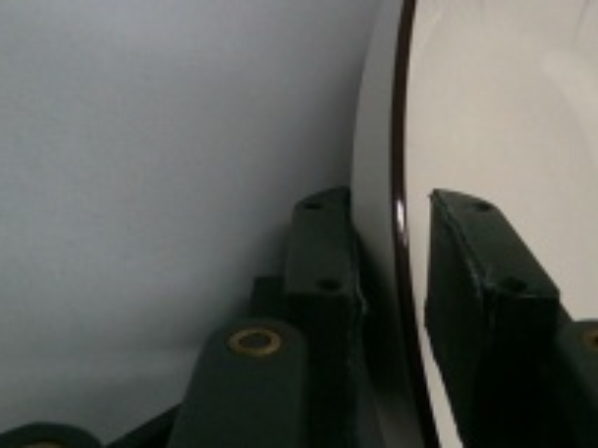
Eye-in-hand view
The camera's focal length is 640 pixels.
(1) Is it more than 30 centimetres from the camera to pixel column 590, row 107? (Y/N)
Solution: N.
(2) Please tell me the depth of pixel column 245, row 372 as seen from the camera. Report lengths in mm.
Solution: 66 millimetres.
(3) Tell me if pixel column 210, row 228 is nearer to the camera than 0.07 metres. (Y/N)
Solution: N.
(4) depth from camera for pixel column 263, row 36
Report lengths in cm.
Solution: 15.2 centimetres.
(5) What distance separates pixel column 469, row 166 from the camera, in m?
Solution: 0.176 metres.
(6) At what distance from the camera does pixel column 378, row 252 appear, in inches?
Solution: 3.6 inches.
